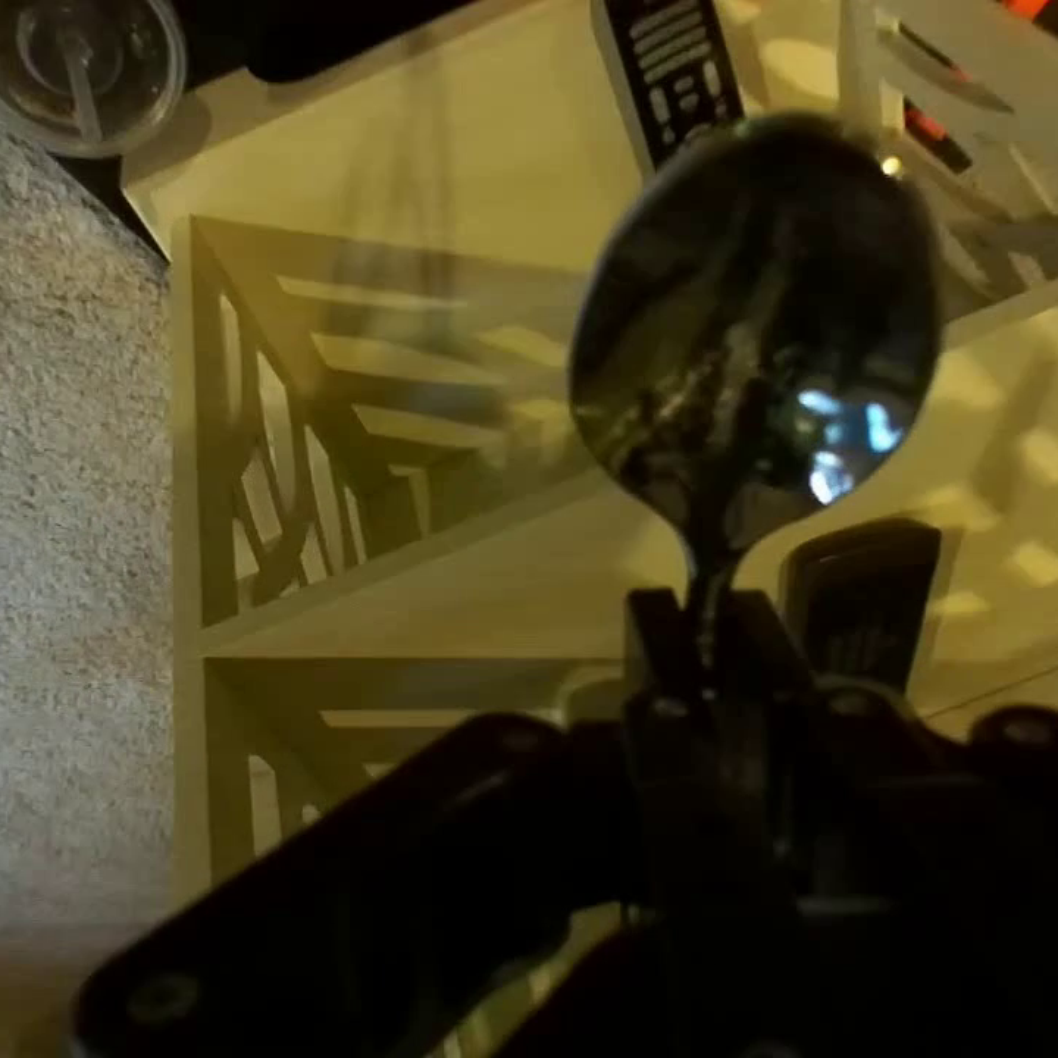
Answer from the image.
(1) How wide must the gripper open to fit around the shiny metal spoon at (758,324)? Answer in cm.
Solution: approximately 4.9 cm
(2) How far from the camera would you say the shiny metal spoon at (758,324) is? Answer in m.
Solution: approximately 0.130 m
